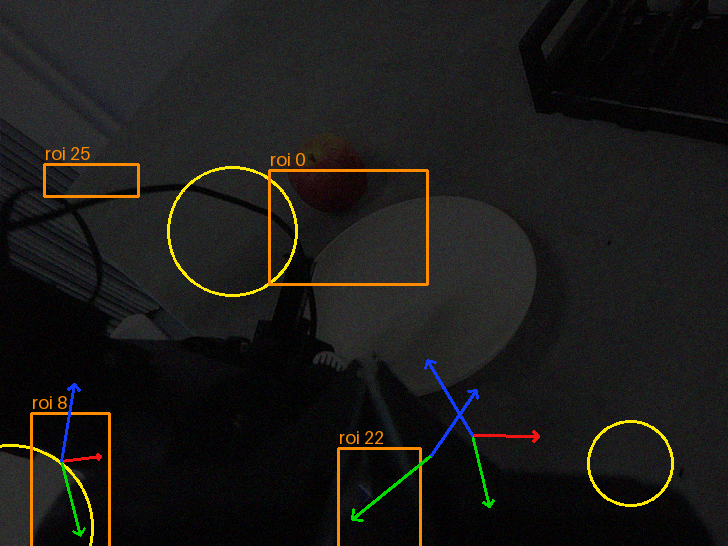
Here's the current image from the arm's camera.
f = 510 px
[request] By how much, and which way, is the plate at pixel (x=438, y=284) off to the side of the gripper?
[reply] Right by 5.7 centimetres.
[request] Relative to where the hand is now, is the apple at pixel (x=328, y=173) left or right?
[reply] Left.
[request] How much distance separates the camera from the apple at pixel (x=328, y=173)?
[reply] Around 48.5 centimetres.
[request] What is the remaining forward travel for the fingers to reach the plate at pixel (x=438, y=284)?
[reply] Around 29.1 centimetres.
